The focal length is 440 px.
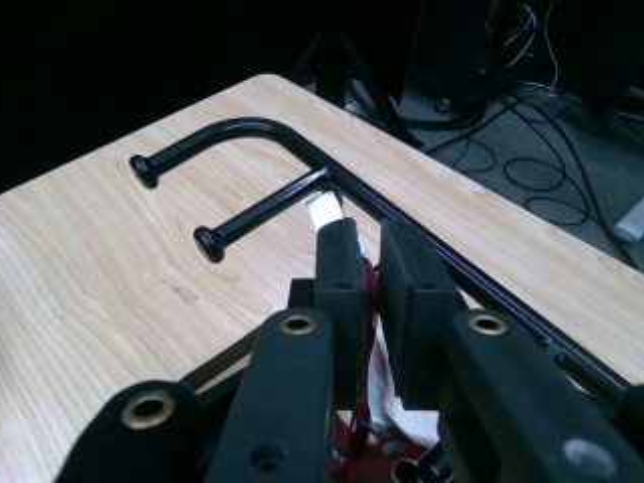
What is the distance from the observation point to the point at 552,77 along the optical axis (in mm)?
1619

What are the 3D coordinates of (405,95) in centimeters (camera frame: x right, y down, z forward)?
(31.8, -55.3, 165.0)

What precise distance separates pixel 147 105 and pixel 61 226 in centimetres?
81.0

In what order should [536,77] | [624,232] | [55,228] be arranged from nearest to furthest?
[55,228] < [624,232] < [536,77]

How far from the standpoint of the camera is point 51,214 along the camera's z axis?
41.5 centimetres

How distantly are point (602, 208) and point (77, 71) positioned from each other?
55.78 inches

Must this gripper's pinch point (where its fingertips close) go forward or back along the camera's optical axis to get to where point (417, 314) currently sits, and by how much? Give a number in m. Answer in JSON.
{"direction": "back", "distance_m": 0.036}

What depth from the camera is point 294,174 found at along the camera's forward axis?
44.0cm

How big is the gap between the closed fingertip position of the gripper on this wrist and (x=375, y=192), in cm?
3.1

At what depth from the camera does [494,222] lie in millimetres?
389

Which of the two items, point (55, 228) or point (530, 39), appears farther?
point (530, 39)

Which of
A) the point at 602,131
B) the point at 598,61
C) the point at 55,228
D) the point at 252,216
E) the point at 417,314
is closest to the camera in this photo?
the point at 417,314

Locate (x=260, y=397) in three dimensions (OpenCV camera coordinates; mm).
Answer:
(-8, 20, 55)

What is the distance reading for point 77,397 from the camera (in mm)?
298

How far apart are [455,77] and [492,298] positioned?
1520mm

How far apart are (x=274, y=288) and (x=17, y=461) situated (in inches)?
7.71

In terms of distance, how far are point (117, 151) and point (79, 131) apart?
2.166ft

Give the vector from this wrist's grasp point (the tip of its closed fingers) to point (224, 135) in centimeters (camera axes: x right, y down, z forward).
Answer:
(-4.9, -4.8, 5.9)

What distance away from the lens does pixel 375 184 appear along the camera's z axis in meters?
0.43

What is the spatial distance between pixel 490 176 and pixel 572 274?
43.26 inches

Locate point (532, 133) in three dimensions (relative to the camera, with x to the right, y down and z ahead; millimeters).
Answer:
(734, -376, 1504)

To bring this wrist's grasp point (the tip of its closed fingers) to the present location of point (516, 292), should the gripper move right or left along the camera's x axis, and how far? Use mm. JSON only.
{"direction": "right", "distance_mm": 141}

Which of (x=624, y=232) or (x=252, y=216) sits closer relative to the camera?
(x=252, y=216)

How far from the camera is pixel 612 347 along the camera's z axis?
30.7 centimetres

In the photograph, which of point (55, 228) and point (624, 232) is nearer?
point (55, 228)

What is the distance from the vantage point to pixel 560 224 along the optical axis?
1227mm

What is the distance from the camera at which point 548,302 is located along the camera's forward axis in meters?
0.33
